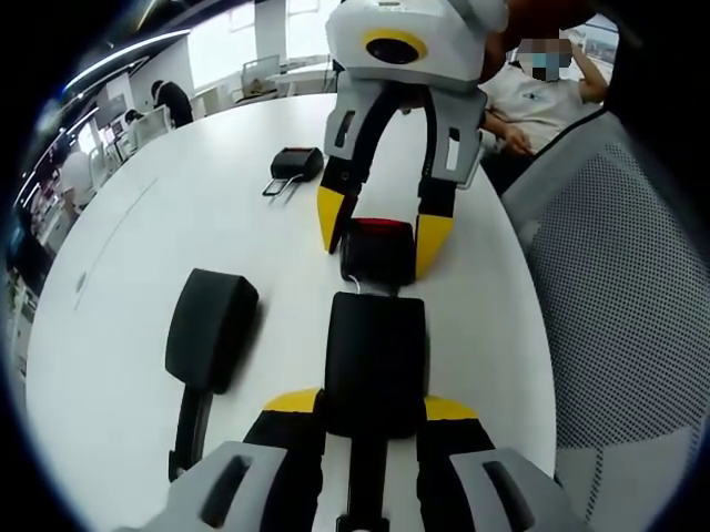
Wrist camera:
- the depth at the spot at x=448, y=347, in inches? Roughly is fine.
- about 6 inches
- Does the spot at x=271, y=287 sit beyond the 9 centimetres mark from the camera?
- yes
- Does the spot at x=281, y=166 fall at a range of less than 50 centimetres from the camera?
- yes
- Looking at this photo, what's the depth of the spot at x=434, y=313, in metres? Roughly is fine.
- about 0.16 metres
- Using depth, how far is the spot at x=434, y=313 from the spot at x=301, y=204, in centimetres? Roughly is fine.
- about 16 centimetres
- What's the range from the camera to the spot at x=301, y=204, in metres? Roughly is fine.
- about 0.21 metres
